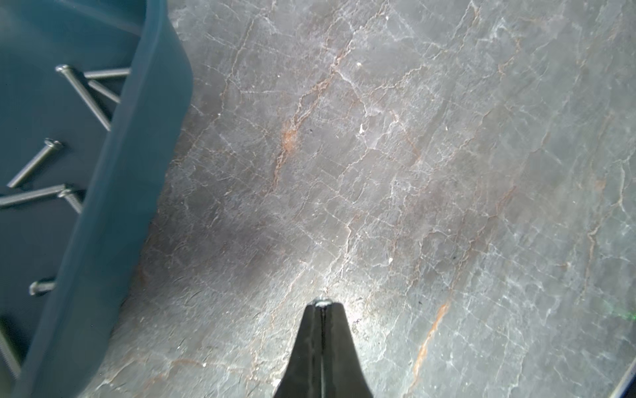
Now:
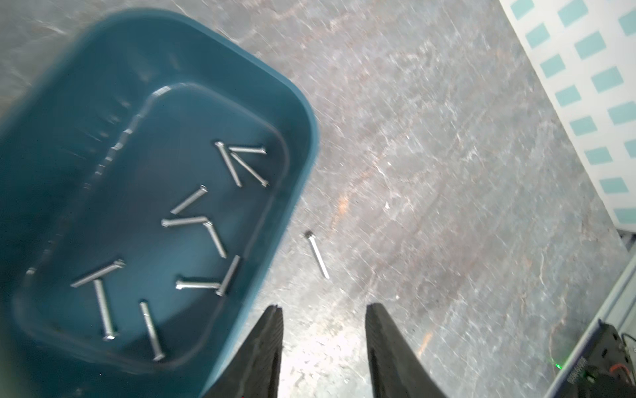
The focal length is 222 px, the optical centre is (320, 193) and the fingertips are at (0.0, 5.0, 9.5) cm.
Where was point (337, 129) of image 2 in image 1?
[266, 22]
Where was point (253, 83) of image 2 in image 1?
out of view
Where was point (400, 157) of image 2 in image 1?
[376, 51]
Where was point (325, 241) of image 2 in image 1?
[267, 195]
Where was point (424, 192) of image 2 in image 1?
[421, 100]
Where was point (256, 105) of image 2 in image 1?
out of view
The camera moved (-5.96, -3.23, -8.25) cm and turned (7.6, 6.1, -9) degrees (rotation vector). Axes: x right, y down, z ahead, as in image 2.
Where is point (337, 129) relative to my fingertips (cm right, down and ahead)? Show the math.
In image 1: (266, 22)
Lens distortion: small
Without the rotation = (266, 22) rotated by (-7.6, -6.1, 9) degrees = (270, 54)
Parallax in y = 54 − 129 = -75 px
Pixels from centre = 54 − 193 = -139 px
Depth = (focal length × move down − pixels from centre × move ahead) / parallax = (222 × (-3.23) − (-139) × (-8.25)) / (-75) = (-717.06 − 1146.75) / (-75) = -1863.81 / (-75) = 24.9 cm
Right of the camera ≈ 1.9 cm
Down from the camera ≈ -6.7 cm
From the fingertips = (right, down, depth) − fingertips = (1.9, -6.7, 24.9) − (0.0, 5.0, 9.5) = (1.9, -11.7, 15.4) cm
Between the fingers? no
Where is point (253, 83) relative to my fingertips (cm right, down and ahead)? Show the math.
In image 1: out of view, so can't triangulate
Depth ≈ 18.4 cm
Right of the camera ≈ -5.5 cm
Down from the camera ≈ -8.5 cm
From the fingertips = (right, down, depth) − fingertips = (-5.5, -8.5, 18.4) − (0.0, 5.0, 9.5) = (-5.5, -13.5, 8.9) cm
Between the fingers? no
